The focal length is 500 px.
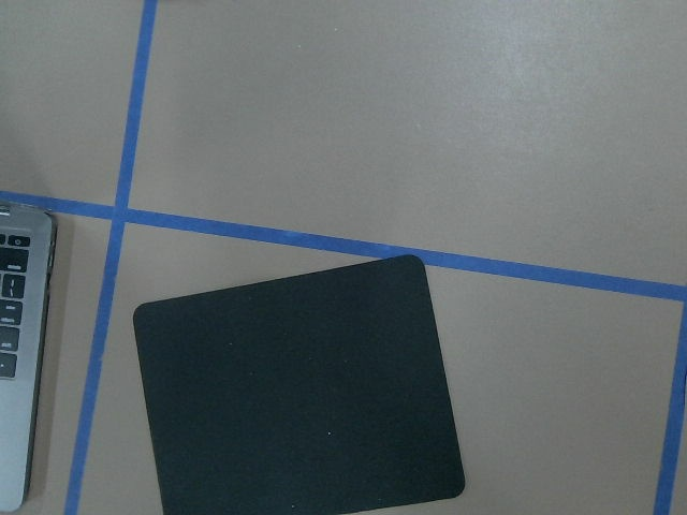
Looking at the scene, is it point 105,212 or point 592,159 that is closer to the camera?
point 592,159

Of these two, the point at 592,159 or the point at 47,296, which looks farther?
the point at 47,296

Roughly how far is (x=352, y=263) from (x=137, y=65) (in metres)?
0.212

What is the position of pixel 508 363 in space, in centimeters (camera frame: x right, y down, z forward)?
(11.0, 7.2, 33.0)

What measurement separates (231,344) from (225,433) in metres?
0.062

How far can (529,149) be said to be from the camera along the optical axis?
333 millimetres

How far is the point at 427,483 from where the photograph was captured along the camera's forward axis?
1.084ft

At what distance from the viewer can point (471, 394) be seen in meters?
0.331

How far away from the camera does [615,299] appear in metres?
0.325

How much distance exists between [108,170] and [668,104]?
0.388 metres

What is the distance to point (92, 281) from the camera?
1.170ft

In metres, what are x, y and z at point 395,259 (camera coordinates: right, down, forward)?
(0.035, 0.002, 0.337)

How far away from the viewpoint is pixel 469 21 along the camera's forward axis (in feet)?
1.112

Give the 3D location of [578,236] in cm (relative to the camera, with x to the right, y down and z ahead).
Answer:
(15.6, -1.3, 32.9)

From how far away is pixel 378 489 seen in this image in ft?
1.093

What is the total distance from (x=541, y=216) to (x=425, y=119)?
0.334 feet

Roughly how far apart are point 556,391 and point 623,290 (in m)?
0.079

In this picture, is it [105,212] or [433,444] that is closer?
[433,444]

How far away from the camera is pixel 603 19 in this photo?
331 millimetres

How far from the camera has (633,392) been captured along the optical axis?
1.057ft

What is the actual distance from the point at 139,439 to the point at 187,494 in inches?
2.02
